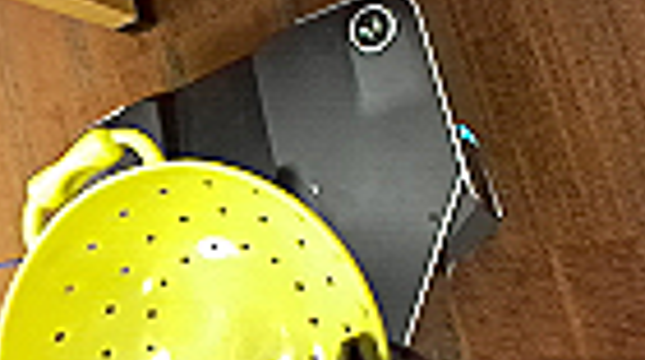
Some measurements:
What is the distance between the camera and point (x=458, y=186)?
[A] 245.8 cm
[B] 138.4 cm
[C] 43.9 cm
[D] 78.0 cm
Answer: C
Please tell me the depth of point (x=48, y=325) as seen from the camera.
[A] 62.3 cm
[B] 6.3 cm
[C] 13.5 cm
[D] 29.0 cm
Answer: C
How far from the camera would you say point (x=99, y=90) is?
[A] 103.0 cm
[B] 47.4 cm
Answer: A
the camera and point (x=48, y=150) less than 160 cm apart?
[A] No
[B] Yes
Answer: B
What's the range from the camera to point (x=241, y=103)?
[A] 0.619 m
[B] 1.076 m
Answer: A
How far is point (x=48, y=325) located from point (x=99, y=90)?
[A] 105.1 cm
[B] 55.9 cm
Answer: A
